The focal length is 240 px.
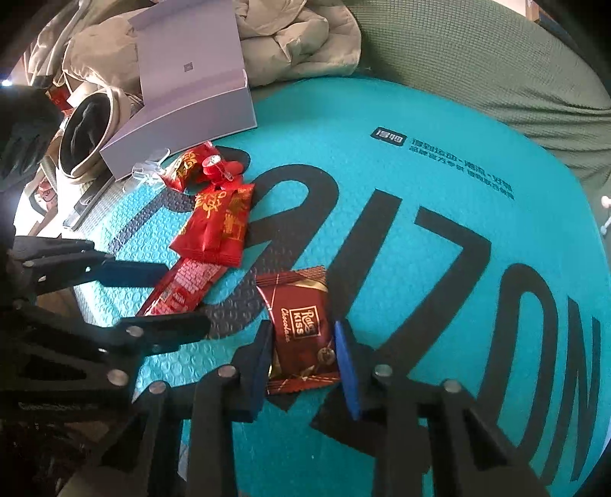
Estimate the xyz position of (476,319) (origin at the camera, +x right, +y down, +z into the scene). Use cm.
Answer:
(11.3, 3.7, 11.8)

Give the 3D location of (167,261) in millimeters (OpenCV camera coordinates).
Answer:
(-103, -1, 157)

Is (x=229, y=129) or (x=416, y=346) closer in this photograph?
(x=416, y=346)

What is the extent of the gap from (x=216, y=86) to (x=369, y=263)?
0.446 metres

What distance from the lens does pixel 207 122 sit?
0.229 meters

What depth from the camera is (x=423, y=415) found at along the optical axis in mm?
61

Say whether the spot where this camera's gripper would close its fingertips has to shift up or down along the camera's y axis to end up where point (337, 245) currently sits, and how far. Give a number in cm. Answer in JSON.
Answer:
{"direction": "up", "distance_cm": 4.8}

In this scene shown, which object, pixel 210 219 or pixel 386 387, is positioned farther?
pixel 210 219

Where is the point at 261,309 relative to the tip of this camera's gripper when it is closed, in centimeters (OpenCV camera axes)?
(-2.5, -0.9, 0.5)

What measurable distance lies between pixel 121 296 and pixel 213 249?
0.299ft

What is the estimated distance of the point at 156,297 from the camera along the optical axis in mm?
133

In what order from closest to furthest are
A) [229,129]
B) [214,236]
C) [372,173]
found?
[214,236], [372,173], [229,129]

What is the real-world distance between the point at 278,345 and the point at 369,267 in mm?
75

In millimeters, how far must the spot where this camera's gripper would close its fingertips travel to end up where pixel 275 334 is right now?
23

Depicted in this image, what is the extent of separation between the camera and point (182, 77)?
0.305m

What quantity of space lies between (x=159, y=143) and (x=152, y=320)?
25.1 centimetres

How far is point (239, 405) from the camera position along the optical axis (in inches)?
2.46

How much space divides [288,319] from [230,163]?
0.500ft

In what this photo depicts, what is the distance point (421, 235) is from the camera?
0.154 metres

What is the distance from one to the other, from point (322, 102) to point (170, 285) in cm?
32.1

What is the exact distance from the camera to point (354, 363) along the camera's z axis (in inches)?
3.18

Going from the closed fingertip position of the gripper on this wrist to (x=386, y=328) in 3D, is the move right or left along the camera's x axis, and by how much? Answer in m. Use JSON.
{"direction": "right", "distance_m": 0.046}

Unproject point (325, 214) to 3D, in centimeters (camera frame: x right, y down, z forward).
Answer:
(1.6, -3.6, 17.0)

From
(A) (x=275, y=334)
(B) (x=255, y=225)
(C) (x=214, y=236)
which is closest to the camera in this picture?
(A) (x=275, y=334)

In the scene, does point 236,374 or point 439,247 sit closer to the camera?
point 236,374

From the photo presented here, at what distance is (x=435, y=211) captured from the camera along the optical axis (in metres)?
0.165

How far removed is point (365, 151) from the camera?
0.212 metres
